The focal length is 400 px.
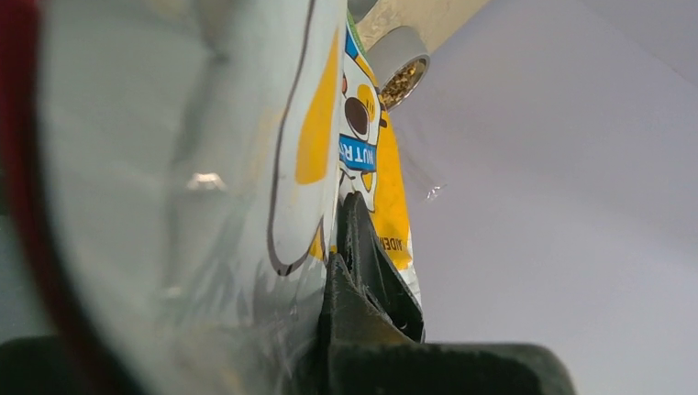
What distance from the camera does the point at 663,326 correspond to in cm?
69.1

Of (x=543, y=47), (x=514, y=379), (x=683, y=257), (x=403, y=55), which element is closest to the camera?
(x=514, y=379)

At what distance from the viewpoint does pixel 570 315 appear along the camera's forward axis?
0.72 meters

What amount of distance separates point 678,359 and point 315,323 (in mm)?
865

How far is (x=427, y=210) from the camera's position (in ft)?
2.58

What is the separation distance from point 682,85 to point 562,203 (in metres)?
0.32

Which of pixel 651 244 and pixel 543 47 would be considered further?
pixel 543 47

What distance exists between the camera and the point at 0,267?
1.293 ft

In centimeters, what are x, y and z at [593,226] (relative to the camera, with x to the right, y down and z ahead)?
(45.4, 5.4, 73.1)

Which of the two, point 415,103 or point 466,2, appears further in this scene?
point 415,103

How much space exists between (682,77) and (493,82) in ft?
1.12

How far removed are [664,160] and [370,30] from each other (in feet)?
1.97

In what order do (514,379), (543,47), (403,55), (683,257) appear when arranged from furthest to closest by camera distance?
(543,47) → (683,257) → (403,55) → (514,379)

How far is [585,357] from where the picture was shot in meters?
0.70

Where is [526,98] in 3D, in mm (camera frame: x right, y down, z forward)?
(354, -198, 783)

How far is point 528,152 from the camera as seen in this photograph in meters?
0.77

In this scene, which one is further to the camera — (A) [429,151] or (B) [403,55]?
(A) [429,151]

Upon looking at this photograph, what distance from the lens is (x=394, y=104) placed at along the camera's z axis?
0.75 meters

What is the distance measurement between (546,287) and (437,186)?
10.76 inches

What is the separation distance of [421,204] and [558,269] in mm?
277

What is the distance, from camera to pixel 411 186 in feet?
2.62

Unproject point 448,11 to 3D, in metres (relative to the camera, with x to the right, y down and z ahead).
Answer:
(0.175, -0.331, 0.694)

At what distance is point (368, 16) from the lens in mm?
530
